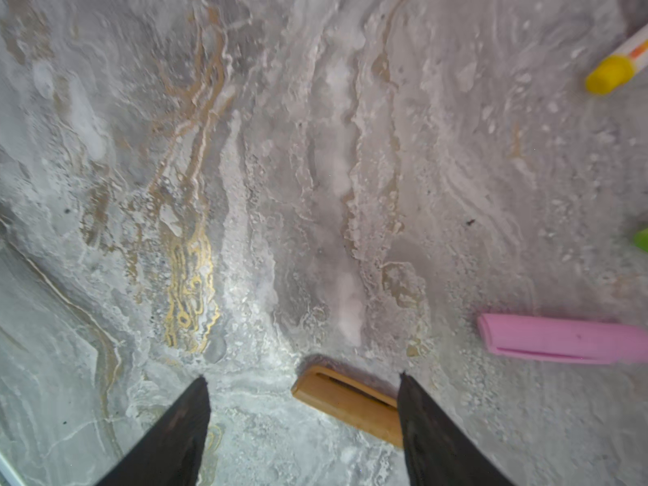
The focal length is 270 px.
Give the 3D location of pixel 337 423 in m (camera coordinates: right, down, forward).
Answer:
(0.006, 0.084, 0.138)

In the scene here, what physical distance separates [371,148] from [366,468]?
0.145 meters

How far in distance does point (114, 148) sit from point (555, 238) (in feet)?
0.665

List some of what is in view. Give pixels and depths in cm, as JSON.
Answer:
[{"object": "tan cap", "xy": [348, 406], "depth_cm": 12.6}]

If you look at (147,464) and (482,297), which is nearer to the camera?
(147,464)

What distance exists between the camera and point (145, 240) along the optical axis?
13.1 cm

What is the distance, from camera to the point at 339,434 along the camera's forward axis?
0.139 meters

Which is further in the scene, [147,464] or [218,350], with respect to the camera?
[218,350]

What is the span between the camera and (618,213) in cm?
11.8

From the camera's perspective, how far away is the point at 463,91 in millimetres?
115

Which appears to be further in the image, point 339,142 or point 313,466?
point 313,466

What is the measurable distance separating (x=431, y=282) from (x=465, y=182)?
1.67 inches

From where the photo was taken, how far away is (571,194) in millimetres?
118

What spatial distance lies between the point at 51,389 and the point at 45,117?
142 mm

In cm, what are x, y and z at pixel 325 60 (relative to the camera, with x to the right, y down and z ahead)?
(0.0, -7.3, 11.5)

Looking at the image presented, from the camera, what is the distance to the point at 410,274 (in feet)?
0.413

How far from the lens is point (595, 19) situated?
4.29 inches

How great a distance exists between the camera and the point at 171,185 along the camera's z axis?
0.415 feet
